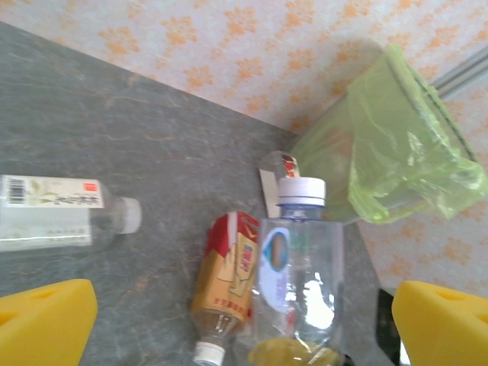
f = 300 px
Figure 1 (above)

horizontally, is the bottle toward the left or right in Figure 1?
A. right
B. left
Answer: B
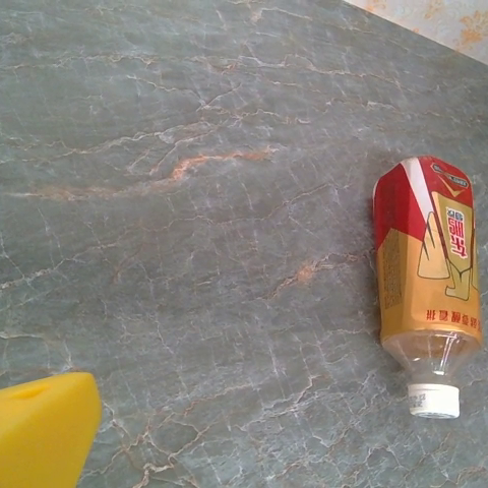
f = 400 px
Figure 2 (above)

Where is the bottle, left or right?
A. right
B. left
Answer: A
